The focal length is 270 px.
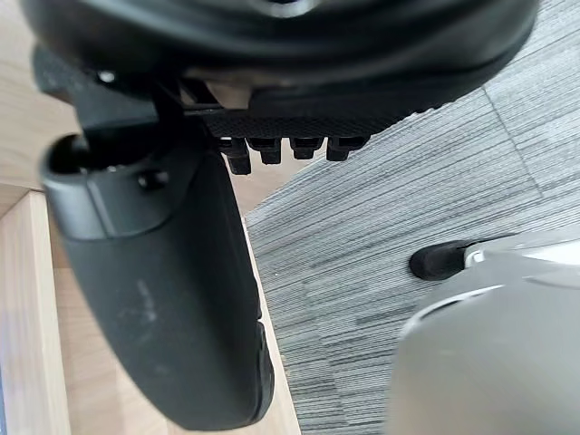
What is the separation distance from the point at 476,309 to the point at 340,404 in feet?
1.799

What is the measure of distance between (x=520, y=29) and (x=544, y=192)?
1.872 feet

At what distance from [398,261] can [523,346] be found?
46.0 cm

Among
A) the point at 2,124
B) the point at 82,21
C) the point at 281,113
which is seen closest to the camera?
the point at 82,21

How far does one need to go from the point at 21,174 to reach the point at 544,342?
490 mm

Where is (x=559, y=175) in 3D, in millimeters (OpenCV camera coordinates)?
(449, -75, 460)

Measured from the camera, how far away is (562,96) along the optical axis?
46.7 cm

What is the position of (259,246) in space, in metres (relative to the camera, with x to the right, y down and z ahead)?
(-0.091, 0.070, 0.705)

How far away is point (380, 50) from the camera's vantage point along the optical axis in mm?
45

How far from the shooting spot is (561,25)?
47.4 centimetres

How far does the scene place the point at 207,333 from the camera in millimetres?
68

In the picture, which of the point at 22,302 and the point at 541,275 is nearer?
the point at 541,275

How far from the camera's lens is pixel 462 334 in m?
0.138

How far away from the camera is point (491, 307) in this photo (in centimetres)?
15.1

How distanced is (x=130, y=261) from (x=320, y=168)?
2.026ft

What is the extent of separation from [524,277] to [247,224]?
2.026ft

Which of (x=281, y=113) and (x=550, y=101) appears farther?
(x=550, y=101)

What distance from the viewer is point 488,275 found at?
0.737ft

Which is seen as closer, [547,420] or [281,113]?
[281,113]

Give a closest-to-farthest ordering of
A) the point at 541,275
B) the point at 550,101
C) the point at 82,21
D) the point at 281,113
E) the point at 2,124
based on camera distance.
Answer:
1. the point at 82,21
2. the point at 281,113
3. the point at 541,275
4. the point at 2,124
5. the point at 550,101

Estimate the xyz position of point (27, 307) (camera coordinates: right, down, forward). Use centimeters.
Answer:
(-30.7, 10.1, 31.0)

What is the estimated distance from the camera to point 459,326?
0.146m

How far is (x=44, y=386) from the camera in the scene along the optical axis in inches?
11.23
